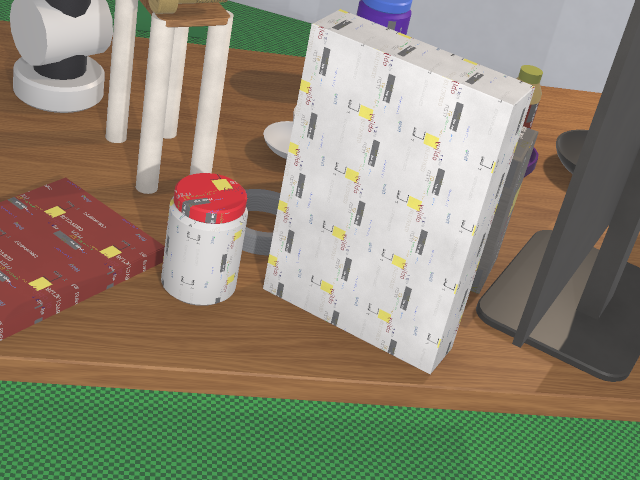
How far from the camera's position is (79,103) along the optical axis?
1.34 m

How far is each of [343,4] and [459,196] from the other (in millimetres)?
2833

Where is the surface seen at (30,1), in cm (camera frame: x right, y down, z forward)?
(-33.8, -27.9, 127.2)

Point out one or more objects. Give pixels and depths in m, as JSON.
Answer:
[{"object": "box", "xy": [391, 185], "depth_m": 0.981}]

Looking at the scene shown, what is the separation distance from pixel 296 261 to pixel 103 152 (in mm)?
331

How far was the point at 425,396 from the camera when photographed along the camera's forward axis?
1046 mm

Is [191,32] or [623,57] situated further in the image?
[191,32]

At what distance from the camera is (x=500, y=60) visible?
3637 millimetres

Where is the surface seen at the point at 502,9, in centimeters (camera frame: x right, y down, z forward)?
(59.4, -75.1, 354.6)

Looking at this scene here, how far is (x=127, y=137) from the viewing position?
1316mm

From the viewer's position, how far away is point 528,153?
112.0 centimetres

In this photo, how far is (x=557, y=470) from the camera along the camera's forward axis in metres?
2.16

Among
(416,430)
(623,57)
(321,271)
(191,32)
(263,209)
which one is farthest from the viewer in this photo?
(191,32)

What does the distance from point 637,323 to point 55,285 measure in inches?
23.93

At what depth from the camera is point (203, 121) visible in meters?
1.21

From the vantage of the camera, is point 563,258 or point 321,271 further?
point 321,271

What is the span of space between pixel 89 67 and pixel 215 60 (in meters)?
0.28

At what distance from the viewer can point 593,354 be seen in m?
1.11
